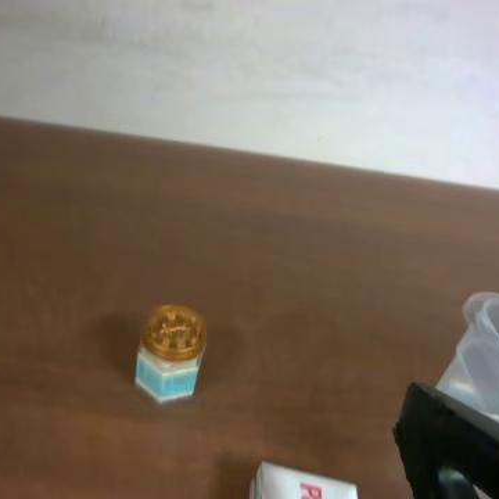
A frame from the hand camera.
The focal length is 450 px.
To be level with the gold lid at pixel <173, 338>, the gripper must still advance 147 millimetres.
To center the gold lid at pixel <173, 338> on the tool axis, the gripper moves 7 millimetres left and 93 millimetres down.
